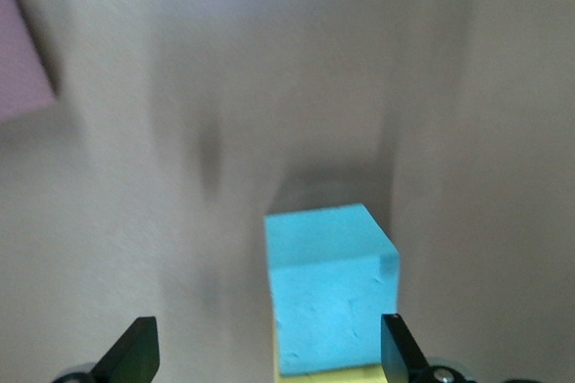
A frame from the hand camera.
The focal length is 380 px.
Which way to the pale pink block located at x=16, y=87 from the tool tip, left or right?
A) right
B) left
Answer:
B)
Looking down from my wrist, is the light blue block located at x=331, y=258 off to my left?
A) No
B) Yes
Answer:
A)
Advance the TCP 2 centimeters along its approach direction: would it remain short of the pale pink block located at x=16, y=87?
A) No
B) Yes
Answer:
A)
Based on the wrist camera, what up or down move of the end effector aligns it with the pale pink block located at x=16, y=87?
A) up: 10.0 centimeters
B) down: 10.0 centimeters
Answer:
A)
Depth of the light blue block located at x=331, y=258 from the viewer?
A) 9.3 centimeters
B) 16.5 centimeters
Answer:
B)
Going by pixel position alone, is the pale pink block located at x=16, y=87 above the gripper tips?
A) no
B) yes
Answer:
B)
